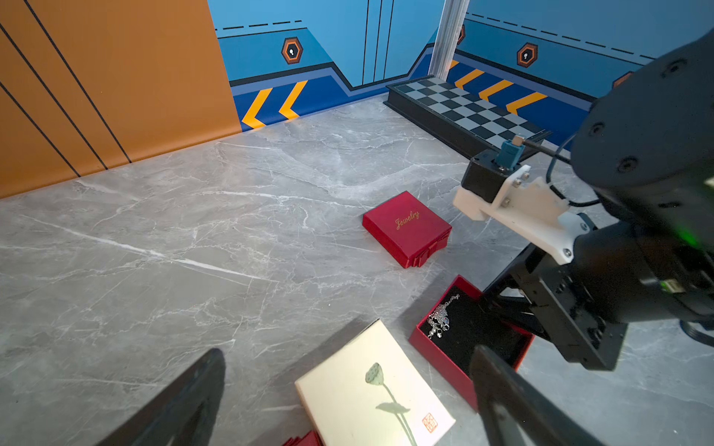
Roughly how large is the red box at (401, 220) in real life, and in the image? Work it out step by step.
True size ≈ 9.2 cm
Edges: (384, 202), (433, 253)
Size in the image = √((433 - 384)² + (253 - 202)²) = 71 px
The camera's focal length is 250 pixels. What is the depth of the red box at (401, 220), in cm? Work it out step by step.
Distance = focal length · true size / size in the image = 250 · 9.2 / 71 = 32.4 cm
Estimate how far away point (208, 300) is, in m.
0.27
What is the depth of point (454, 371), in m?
0.22
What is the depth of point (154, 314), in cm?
26.0
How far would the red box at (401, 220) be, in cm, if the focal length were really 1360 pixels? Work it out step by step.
Distance = focal length · true size / size in the image = 1360 · 9.2 / 71 = 176.2 cm
